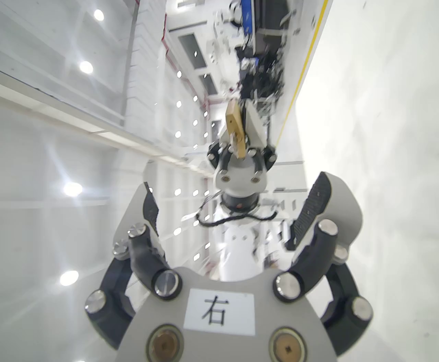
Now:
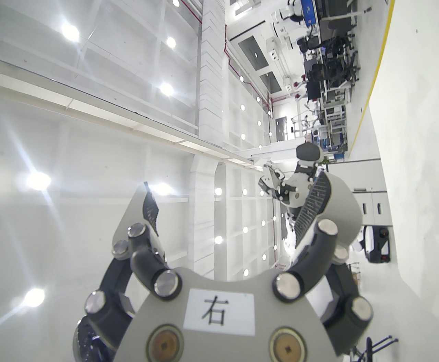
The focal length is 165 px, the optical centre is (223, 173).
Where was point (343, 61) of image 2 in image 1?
[271, 76]
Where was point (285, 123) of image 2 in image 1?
[220, 127]
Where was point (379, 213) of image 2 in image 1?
[294, 209]
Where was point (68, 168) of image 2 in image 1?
out of view
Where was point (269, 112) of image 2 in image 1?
[205, 113]
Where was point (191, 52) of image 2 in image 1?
[123, 31]
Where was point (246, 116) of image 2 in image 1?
[182, 114]
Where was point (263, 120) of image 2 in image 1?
[199, 120]
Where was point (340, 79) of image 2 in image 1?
[267, 92]
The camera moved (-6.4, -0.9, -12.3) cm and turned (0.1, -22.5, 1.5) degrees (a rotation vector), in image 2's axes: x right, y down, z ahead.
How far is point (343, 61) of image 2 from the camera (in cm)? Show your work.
In image 1: (271, 76)
Lens distortion: too large to triangulate
Estimated depth: about 376.8 cm
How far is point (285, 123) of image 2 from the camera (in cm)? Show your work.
In image 1: (220, 127)
Lens distortion: small
Corrected for the turn = (220, 127) rotated by (-0.1, 22.5, -1.5) degrees = (286, 123)
Disparity in x = 286 - 285 = 1 px, too small to triangulate
Estimated depth: about 764.8 cm
